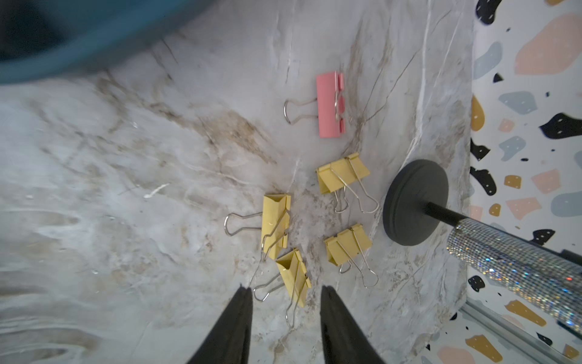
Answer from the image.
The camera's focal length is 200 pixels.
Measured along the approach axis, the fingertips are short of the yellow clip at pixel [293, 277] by 7.7 cm.
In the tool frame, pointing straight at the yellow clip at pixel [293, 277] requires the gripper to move down.
